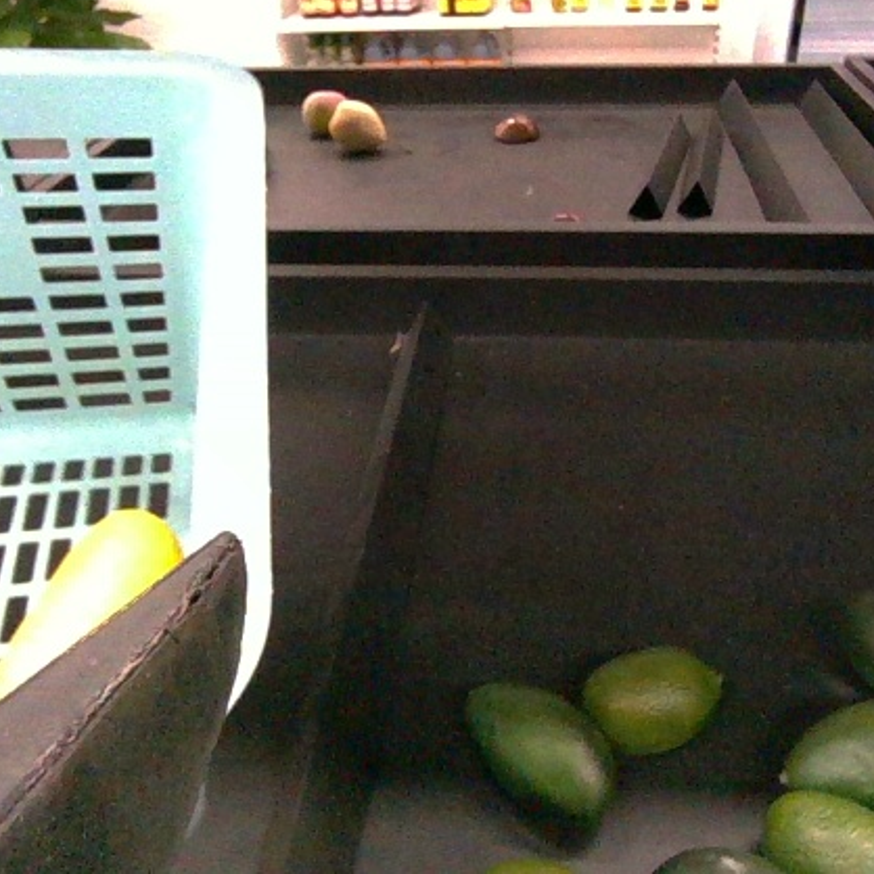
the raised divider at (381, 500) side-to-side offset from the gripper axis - 0.097 metres to the left
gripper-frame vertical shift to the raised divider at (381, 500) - 0.260 metres down
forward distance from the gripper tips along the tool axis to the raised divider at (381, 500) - 0.342 metres
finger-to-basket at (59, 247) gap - 0.342 metres
